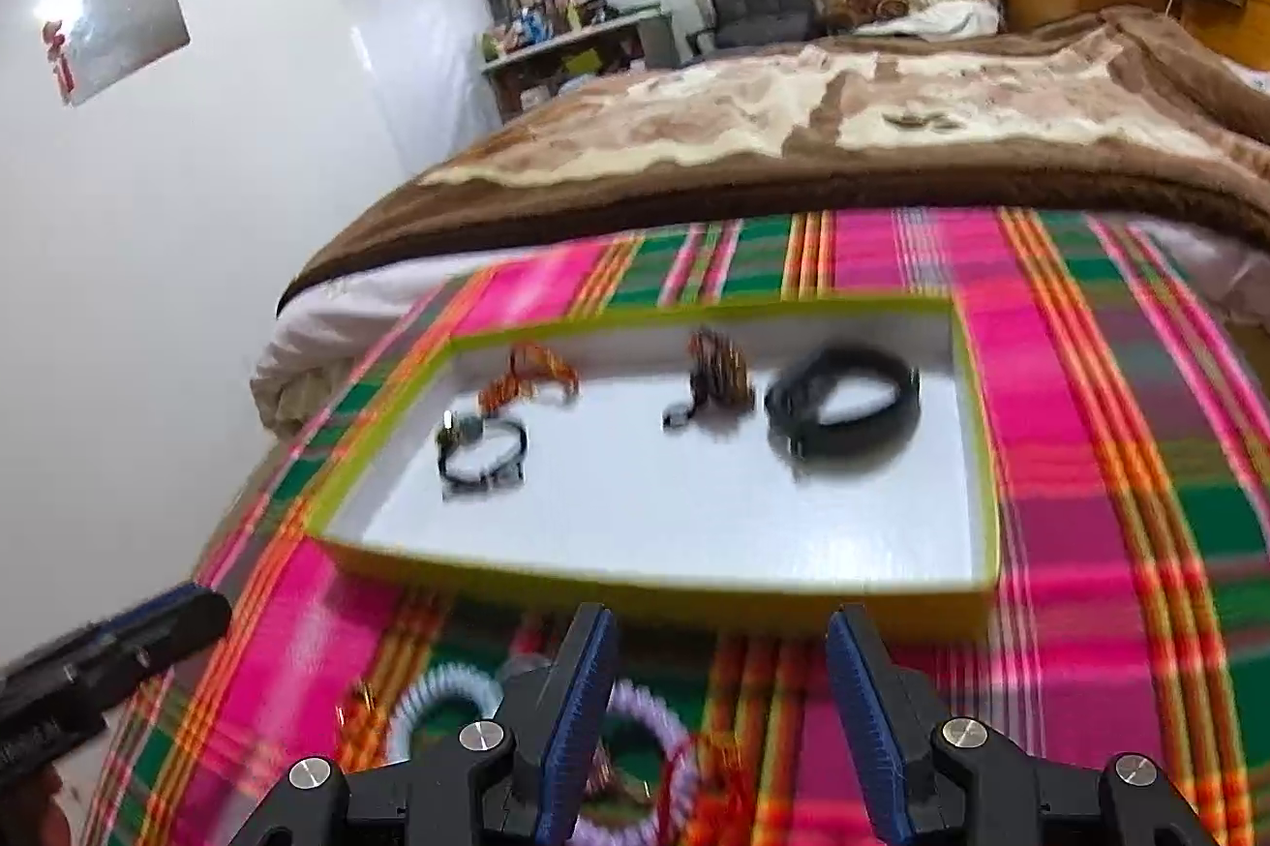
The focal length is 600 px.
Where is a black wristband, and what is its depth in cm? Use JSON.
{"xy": [799, 392], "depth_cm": 24.3}
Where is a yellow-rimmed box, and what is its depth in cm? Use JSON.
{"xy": [702, 523], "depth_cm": 22.1}
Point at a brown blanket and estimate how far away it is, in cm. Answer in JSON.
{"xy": [1095, 112], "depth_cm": 74.5}
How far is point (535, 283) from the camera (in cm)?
41.5
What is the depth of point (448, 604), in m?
0.220
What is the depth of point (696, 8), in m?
2.012
